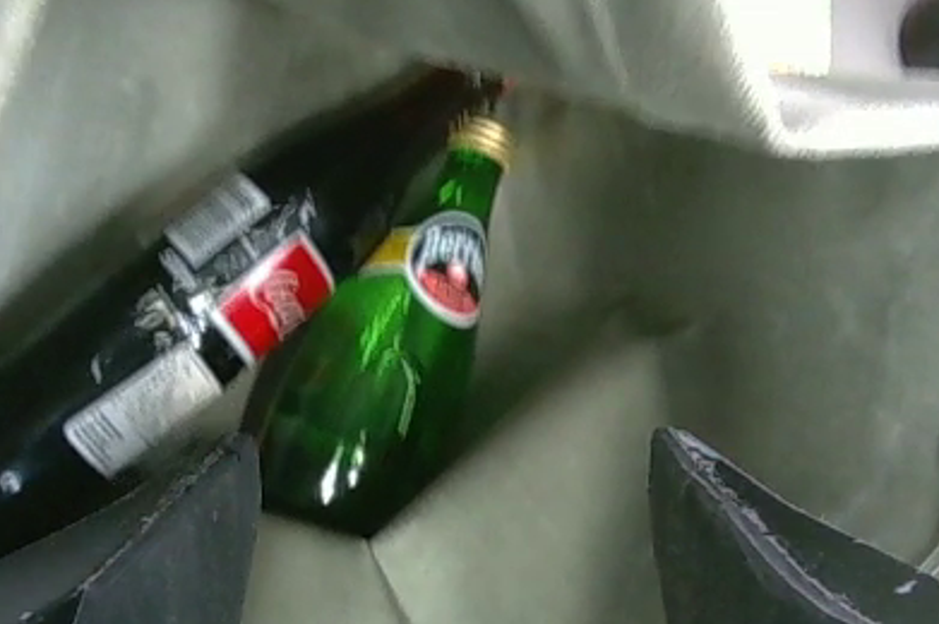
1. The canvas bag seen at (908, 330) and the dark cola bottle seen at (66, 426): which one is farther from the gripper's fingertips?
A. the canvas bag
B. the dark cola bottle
B.
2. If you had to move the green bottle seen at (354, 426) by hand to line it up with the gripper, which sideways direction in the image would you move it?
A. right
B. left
A.
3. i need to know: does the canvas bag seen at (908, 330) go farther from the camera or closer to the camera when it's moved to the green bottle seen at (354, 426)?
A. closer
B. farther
B.
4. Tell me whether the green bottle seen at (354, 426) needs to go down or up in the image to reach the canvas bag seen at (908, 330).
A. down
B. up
B.
